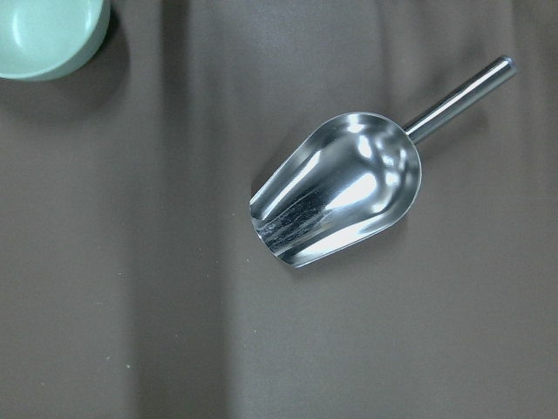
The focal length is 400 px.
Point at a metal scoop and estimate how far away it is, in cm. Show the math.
Position in the image: (340, 188)
Endpoints: (367, 112), (412, 202)
Span in the image = √((412 − 367)² + (202 − 112)²) = 101 px
True span ≈ 7.9 cm
Distance from the camera = focal length × true span / span in the image = 400 × 7.9 / 101 = 31.3 cm
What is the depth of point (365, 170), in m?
0.334
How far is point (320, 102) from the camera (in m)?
0.357
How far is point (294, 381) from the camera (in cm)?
35.7
